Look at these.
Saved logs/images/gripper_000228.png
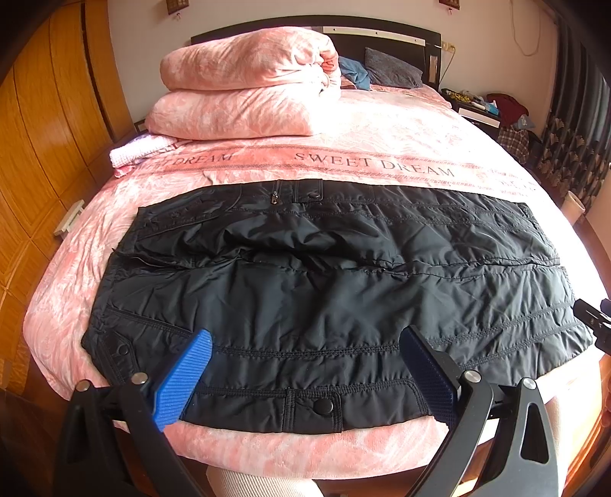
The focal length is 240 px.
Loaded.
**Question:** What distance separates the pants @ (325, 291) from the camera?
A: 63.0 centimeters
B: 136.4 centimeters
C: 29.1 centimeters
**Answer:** C

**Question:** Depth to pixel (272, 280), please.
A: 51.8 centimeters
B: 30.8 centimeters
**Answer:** B

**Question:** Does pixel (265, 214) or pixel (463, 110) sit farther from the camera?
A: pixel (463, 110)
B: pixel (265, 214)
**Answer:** A

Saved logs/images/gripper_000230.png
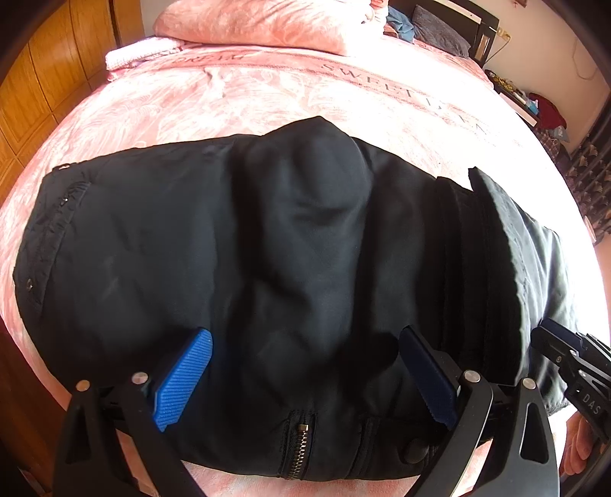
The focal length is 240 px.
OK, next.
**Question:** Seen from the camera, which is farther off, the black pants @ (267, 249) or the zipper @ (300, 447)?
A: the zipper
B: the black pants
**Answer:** B

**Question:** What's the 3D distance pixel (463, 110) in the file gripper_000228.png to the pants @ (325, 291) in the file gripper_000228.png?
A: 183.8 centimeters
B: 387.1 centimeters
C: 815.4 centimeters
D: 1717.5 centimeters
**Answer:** A

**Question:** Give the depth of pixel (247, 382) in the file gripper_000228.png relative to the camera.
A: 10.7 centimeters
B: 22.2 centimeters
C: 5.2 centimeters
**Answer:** B

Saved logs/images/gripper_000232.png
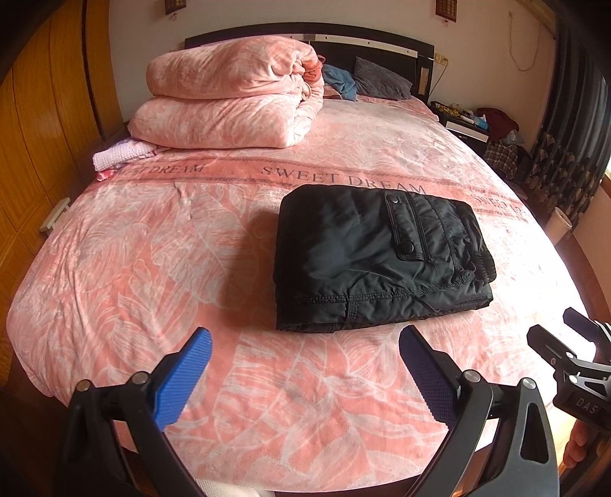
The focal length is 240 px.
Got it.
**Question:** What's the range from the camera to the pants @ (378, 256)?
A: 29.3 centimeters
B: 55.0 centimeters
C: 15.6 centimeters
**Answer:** A

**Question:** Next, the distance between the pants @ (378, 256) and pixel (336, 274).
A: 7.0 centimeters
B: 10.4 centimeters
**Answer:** A

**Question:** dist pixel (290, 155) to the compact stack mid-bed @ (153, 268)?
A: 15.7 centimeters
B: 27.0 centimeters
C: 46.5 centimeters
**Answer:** C

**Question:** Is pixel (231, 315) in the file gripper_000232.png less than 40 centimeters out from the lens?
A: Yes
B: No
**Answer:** A

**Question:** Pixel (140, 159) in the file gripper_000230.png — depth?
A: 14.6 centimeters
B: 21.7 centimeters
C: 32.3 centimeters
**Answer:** A

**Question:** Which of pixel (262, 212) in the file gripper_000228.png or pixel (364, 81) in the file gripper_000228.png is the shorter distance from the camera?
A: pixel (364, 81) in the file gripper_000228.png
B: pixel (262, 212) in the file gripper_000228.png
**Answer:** B

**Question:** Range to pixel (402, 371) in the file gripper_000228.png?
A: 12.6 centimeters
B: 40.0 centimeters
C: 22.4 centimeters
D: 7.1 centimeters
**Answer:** C

